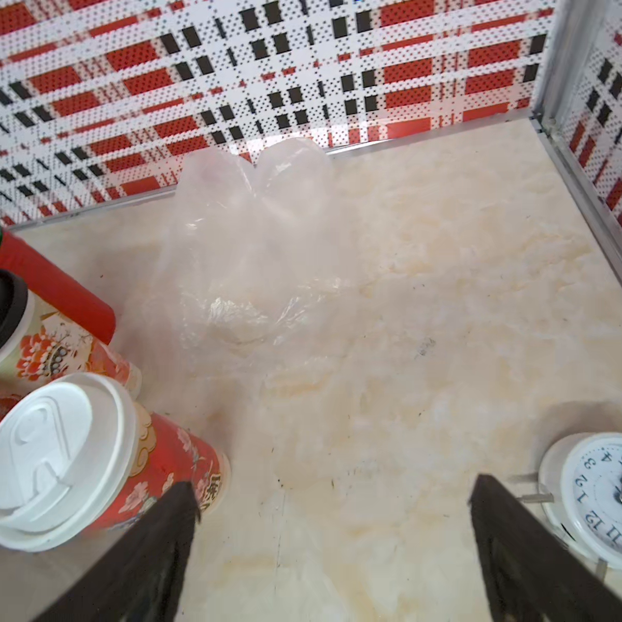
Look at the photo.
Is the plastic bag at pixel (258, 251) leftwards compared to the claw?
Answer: Yep
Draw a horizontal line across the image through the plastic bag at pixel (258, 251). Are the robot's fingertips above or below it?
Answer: Below
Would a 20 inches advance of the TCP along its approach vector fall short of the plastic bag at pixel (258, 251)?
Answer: Nope
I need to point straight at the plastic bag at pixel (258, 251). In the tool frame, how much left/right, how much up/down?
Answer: Left by 3.8 inches, down by 2.5 inches
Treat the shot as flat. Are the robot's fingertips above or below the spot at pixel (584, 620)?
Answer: Above
